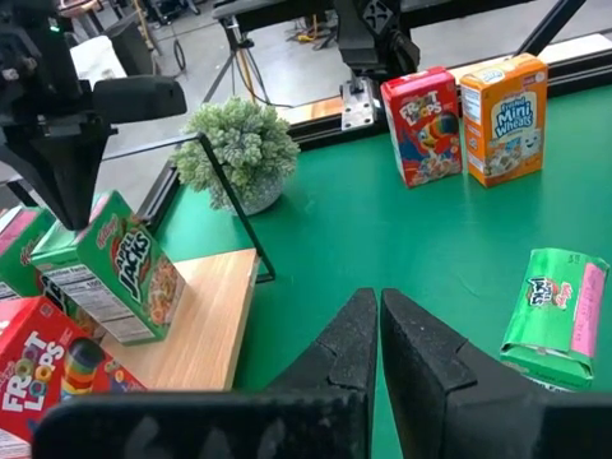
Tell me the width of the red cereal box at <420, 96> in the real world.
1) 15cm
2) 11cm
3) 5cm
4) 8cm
4)

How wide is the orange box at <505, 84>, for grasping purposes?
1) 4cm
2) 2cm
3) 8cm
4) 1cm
3)

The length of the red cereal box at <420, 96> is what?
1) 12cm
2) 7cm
1)

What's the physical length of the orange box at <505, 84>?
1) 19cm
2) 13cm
2)

